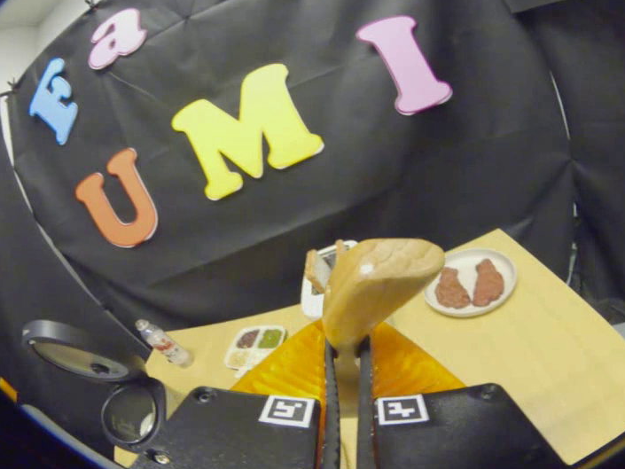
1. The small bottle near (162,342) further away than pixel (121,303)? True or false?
false
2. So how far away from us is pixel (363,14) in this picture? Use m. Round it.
around 0.57 m
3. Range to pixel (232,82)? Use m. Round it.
around 0.67 m
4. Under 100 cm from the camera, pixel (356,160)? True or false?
true
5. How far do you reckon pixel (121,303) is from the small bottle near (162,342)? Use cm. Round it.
around 38 cm
